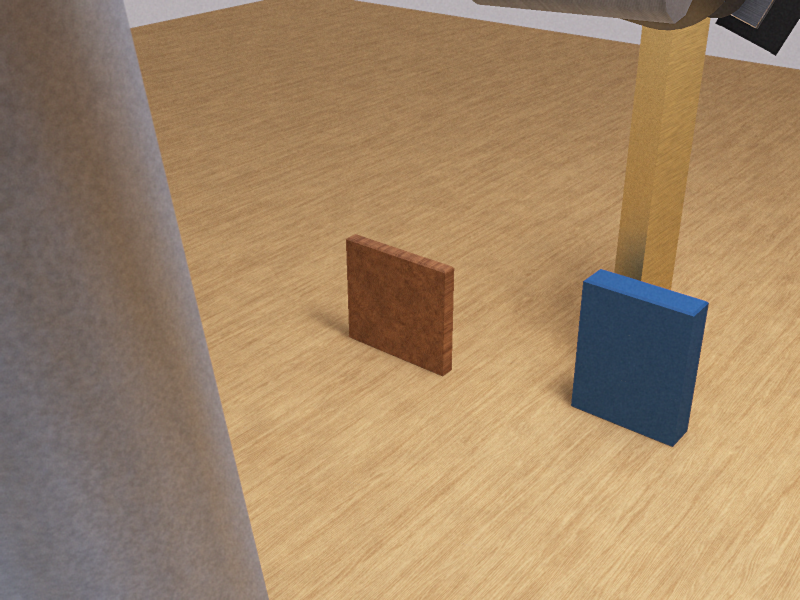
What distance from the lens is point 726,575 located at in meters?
1.504

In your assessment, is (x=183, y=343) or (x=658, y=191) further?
(x=658, y=191)

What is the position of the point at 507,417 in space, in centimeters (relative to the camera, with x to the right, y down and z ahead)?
(21.4, 23.3, 188.8)

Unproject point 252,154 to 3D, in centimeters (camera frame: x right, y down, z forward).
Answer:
(-50.8, -50.1, 327.4)

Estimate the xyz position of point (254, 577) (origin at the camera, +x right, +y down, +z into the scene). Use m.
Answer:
(-0.027, 0.051, 0.173)

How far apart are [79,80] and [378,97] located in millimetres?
3859

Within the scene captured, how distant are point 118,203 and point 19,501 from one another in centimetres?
4.2

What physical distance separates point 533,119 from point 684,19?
127.66 inches

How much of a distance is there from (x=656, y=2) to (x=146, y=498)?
26.0cm

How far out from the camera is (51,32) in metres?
0.102

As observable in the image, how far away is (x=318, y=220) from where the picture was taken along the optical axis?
276.4 cm

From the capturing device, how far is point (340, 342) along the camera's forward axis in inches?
84.60

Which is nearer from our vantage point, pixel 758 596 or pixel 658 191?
pixel 758 596

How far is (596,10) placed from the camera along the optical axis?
34.5 centimetres

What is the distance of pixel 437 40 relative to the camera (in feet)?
15.657

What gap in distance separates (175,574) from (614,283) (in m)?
1.678

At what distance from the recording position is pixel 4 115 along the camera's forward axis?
0.329 feet

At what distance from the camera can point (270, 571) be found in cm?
151.7

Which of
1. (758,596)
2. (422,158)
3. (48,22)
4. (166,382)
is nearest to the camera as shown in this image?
(48,22)

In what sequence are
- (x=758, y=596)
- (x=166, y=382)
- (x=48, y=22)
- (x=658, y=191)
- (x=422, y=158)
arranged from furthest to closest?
1. (x=422, y=158)
2. (x=658, y=191)
3. (x=758, y=596)
4. (x=166, y=382)
5. (x=48, y=22)

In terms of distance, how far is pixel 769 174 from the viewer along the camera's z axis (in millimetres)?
3080

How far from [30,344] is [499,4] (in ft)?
0.954

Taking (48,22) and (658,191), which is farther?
(658,191)
